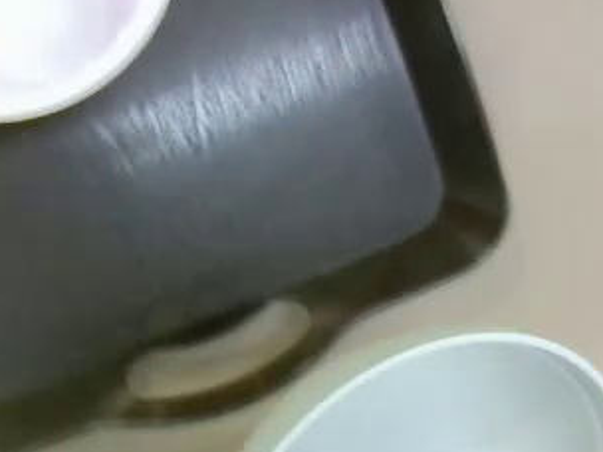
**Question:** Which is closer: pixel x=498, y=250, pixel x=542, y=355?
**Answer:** Pixel x=542, y=355.

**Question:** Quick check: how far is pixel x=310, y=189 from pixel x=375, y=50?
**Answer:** 0.073 meters.

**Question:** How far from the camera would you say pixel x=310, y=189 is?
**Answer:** 0.326 meters.

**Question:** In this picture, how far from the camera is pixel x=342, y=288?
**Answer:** 0.339 meters.

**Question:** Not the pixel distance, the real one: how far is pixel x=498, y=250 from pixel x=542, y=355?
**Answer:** 0.227 meters.

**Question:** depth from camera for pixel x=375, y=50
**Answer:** 0.330 meters.

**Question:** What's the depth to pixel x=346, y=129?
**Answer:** 0.329 meters.

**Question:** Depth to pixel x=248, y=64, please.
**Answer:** 0.308 meters.

